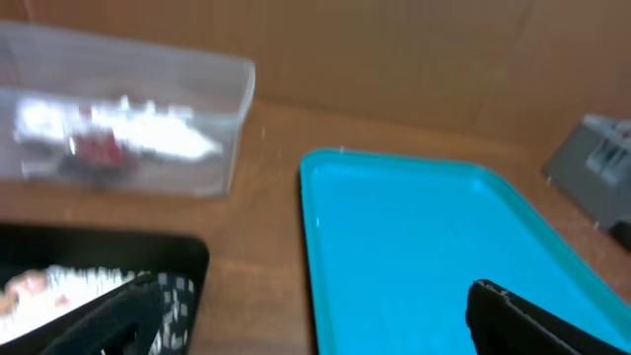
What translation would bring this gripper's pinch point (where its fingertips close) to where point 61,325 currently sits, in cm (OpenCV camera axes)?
(-4.9, -0.5, -3.3)

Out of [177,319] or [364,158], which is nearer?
[177,319]

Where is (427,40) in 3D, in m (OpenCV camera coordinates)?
(0.184, -0.230, 0.532)

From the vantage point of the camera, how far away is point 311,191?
38.3 cm

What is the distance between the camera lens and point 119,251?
9.51 inches

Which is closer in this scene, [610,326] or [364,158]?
[610,326]

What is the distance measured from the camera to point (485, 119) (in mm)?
622

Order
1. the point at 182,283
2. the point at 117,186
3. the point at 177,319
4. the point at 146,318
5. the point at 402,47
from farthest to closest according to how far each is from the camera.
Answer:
the point at 402,47, the point at 117,186, the point at 182,283, the point at 177,319, the point at 146,318

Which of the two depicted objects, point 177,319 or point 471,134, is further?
point 471,134

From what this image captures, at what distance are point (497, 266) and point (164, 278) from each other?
32.3 cm

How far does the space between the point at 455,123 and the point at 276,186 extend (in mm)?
416

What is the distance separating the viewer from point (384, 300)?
0.28 metres

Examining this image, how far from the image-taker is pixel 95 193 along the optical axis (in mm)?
321

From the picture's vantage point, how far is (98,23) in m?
0.51

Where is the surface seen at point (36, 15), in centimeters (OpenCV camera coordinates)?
(-44.1, -25.7, 50.0)

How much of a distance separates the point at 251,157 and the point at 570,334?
15.59 inches

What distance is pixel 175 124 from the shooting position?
282 millimetres

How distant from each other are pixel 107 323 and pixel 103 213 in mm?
280

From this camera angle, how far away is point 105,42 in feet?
1.29

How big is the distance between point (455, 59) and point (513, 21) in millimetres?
101

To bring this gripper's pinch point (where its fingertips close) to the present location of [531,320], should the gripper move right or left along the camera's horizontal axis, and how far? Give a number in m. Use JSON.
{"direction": "right", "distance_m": 0.048}

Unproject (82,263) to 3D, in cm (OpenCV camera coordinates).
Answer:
(-18.0, 6.5, 24.3)

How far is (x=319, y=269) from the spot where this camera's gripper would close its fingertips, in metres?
0.20

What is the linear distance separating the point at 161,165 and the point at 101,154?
5.3 centimetres

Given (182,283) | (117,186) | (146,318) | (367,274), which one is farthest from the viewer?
(117,186)

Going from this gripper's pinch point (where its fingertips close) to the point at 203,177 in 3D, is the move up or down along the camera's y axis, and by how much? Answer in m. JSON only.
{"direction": "up", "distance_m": 0.034}

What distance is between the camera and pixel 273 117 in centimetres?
54.2
